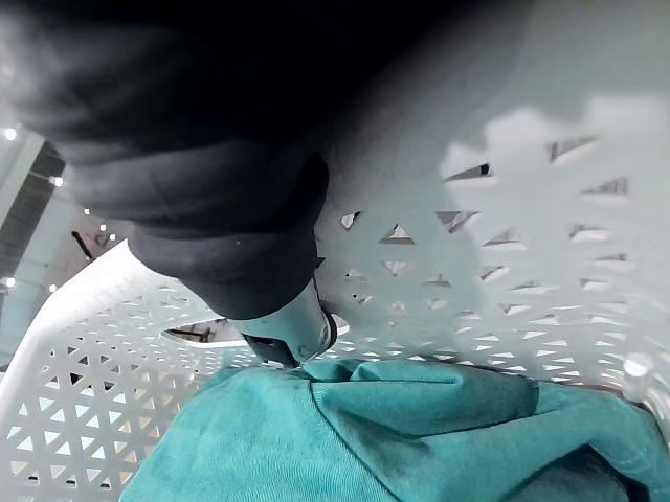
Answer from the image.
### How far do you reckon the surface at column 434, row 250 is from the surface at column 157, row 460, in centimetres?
Roughly 17.7 cm

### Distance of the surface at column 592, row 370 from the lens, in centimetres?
Roughly 11.8 cm

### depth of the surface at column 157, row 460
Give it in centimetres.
Roughly 16.3 cm

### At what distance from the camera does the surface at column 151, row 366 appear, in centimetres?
Roughly 22.9 cm

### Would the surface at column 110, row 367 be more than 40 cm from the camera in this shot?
No

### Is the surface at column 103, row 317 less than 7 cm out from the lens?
No

